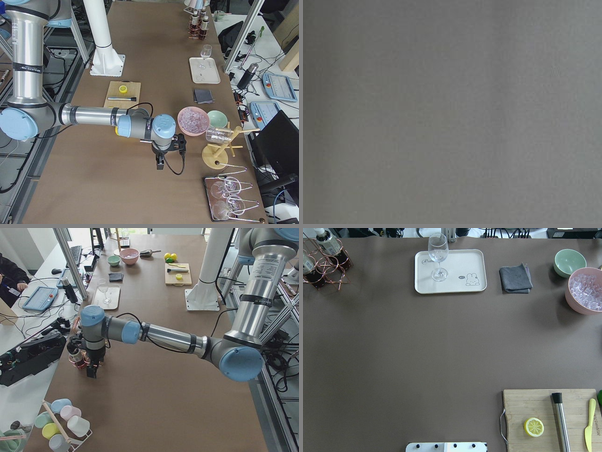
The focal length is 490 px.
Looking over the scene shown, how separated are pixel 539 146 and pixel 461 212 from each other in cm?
7.0

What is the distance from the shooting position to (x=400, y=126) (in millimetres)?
338

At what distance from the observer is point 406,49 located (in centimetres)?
34.3

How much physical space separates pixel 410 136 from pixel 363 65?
2.34 inches

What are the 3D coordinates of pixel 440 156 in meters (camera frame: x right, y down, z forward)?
(-0.008, 0.031, 0.340)

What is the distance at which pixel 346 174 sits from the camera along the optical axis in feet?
1.09

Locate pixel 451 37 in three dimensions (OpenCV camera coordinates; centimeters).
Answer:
(-0.1, -5.1, 34.7)

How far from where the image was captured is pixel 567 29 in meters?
0.36

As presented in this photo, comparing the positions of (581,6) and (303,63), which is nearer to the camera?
(303,63)

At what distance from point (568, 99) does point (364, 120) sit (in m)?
0.14

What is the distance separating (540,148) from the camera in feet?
1.14

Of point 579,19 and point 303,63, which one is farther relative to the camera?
point 579,19

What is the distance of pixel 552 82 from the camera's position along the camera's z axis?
35.3 cm

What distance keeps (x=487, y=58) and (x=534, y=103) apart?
45 millimetres

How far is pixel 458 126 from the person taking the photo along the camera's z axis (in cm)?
34.3

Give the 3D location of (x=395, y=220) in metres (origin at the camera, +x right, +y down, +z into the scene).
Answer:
(-0.039, 0.075, 0.333)

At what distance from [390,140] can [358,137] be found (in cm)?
2.2

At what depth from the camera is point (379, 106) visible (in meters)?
0.34

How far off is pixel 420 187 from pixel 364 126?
5.8 centimetres

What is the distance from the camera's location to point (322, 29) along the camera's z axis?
33.7 cm
